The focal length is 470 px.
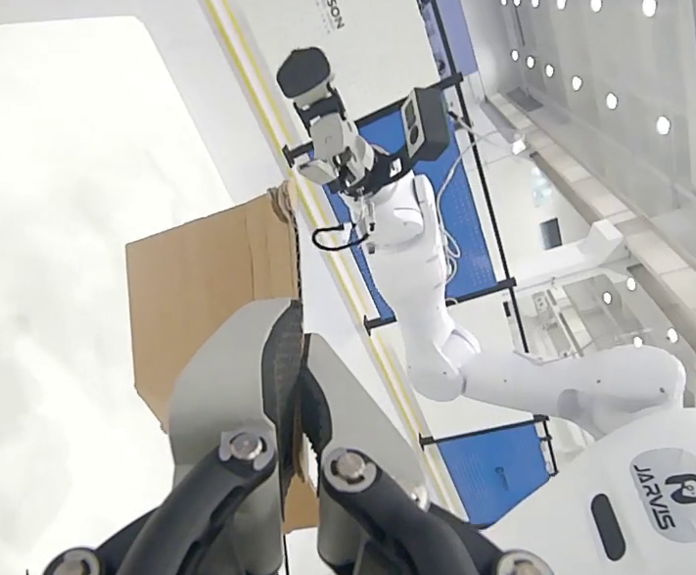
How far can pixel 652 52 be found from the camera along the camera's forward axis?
16.674ft

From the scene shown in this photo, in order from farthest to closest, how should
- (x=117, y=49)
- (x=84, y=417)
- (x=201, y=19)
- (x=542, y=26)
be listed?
1. (x=542, y=26)
2. (x=201, y=19)
3. (x=117, y=49)
4. (x=84, y=417)

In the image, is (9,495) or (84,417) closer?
(9,495)

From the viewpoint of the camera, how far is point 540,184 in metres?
6.278

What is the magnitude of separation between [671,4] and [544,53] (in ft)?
7.057

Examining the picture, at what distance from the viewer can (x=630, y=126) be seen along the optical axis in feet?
18.694

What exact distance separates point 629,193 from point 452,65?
4163 mm

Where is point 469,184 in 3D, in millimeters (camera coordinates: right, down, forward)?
(784, -661, 3220)

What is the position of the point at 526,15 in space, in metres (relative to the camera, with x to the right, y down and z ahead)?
(2.377, -3.633, 6.801)

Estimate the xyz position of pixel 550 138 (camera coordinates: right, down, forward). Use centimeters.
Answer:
(268.7, -196.5, 668.9)

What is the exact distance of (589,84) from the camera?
6175 millimetres

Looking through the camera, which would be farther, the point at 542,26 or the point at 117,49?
the point at 542,26

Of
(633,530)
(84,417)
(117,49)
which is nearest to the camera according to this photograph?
(84,417)

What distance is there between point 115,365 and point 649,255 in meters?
6.150

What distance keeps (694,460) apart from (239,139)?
2.544 meters

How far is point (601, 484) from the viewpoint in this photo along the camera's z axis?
47.8cm

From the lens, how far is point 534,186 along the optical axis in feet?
20.313

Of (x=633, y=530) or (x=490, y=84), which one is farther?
(x=490, y=84)

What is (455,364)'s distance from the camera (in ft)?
2.532

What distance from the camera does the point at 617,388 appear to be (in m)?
0.626

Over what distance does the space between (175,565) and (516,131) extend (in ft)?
23.915

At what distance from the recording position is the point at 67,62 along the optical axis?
0.498 meters

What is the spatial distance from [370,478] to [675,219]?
6.339 meters
